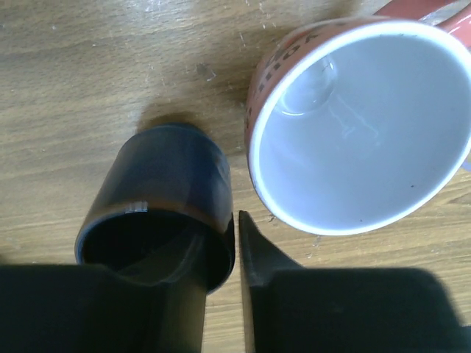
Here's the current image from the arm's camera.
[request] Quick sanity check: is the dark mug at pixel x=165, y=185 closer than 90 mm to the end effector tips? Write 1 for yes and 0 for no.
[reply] 1
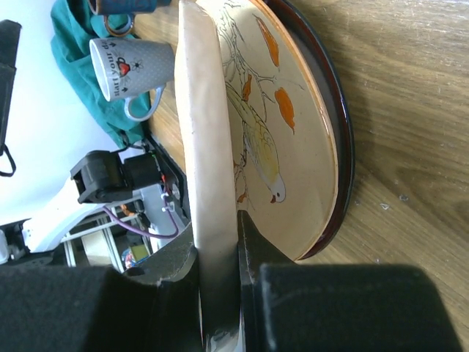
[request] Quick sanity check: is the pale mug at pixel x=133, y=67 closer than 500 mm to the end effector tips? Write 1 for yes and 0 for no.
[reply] 1
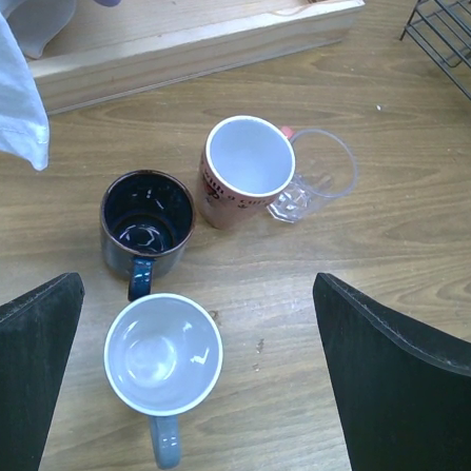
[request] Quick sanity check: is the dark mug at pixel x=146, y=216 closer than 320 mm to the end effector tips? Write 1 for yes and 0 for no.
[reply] 1
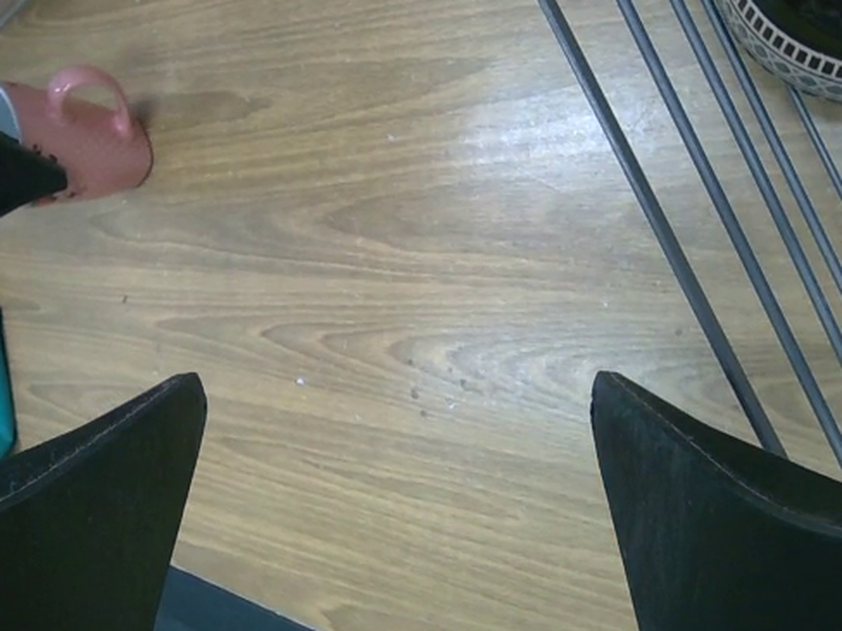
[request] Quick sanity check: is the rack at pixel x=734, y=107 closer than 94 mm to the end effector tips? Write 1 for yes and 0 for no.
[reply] 0
